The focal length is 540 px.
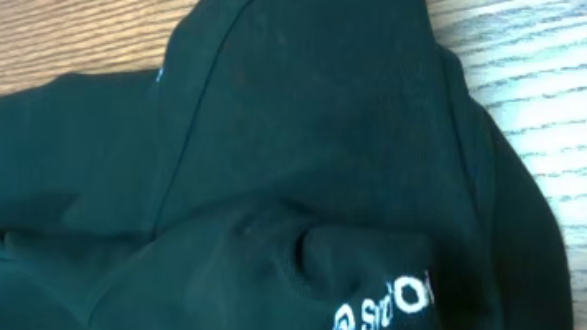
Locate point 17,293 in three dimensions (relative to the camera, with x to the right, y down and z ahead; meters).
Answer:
(-0.147, 0.068, 0.285)

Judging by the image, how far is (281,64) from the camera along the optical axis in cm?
21.2

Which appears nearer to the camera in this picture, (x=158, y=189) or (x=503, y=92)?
(x=503, y=92)

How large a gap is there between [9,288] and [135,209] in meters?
0.089

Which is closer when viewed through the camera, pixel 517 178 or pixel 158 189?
pixel 517 178

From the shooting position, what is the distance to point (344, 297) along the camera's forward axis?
167mm

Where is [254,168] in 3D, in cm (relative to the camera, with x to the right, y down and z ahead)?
(-1.6, 0.2, 22.0)

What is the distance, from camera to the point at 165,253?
228 mm

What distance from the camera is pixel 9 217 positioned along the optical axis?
0.304 meters

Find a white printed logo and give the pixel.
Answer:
(383, 314)

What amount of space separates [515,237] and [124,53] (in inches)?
8.52

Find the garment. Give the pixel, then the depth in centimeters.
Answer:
[288,151], 21.2 centimeters

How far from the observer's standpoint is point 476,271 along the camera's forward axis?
178 mm

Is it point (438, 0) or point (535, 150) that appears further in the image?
point (438, 0)

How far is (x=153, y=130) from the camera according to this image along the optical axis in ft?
0.865

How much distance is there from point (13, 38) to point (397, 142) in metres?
0.255

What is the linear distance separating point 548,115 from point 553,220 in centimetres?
4.0

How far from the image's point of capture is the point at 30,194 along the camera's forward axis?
0.987 ft

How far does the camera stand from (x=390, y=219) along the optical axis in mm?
193
